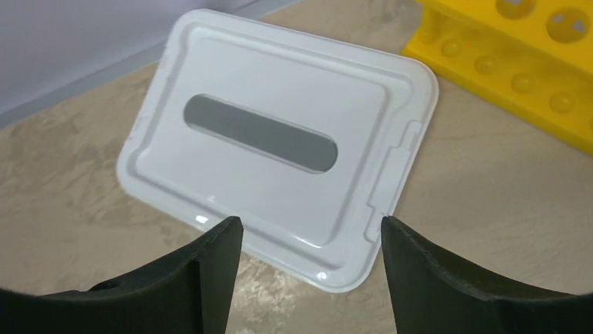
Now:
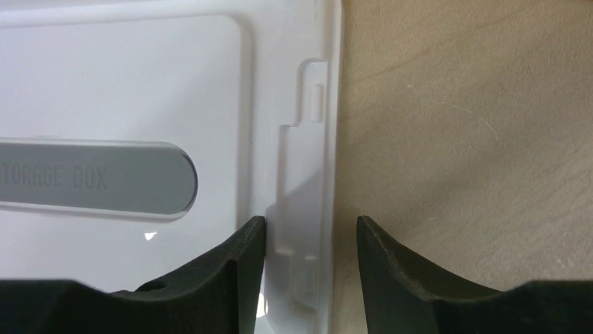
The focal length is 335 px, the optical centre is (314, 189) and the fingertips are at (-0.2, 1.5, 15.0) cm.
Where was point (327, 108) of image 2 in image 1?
[414, 145]
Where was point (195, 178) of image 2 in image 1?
[335, 157]
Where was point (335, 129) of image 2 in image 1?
[415, 157]
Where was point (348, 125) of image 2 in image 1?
[422, 158]
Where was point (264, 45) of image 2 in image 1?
[393, 105]
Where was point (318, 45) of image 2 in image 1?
[420, 115]
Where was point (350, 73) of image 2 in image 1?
[431, 133]
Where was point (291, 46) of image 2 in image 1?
[407, 111]
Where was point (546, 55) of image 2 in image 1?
[531, 157]
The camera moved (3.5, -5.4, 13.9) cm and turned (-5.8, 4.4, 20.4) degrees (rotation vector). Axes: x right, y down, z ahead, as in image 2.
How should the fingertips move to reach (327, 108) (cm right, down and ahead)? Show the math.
Match in image 1: (414, 145)
Lens distortion: small
Without the rotation = (414, 145) rotated by (5.8, -4.4, -20.4) degrees = (362, 84)
Parallax in x = 362 − 327 = 35 px
Pixels from centre = 362 − 314 = 48 px
Depth = (focal length × move right − pixels from centre × move ahead) / parallax = (335 × 3.5 − 48 × 13.9) / 35 = (1172.5 − 667.2) / 35 = 505.3 / 35 = 14.4 cm
Right of the camera = (x − centre x) × depth / focal length = (327 − 314) × 14.4 / 335 = 0.6 cm
Down from the camera = (y − centre y) × depth / focal length = (108 − 189) × 14.4 / 335 = -3.5 cm
Offset = (right, down, depth) − fingertips = (0.6, -3.5, 14.4) − (-0.2, 1.5, 15.0) = (0.8, -5.0, -0.6) cm
Would the fingertips close on that exact spot? no
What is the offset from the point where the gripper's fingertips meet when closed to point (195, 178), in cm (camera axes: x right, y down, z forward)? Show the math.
Match in image 1: (335, 157)
Lens distortion: small
Without the rotation = (335, 157) rotated by (5.8, -4.4, -20.4) degrees = (291, 122)
Parallax in x = 291 − 195 = 96 px
Pixels from centre = 291 − 314 = -23 px
Depth = (focal length × move right − pixels from centre × move ahead) / parallax = (335 × 3.5 − (-23) × 13.9) / 96 = (1172.5 − (-319.7)) / 96 = 1492.2 / 96 = 15.5 cm
Right of the camera = (x − centre x) × depth / focal length = (195 − 314) × 15.5 / 335 = -5.5 cm
Down from the camera = (y − centre y) × depth / focal length = (178 − 189) × 15.5 / 335 = -0.5 cm
Offset = (right, down, depth) − fingertips = (-5.5, -0.5, 15.5) − (-0.2, 1.5, 15.0) = (-5.3, -2.0, 0.5) cm
Would the fingertips close on that exact spot? no
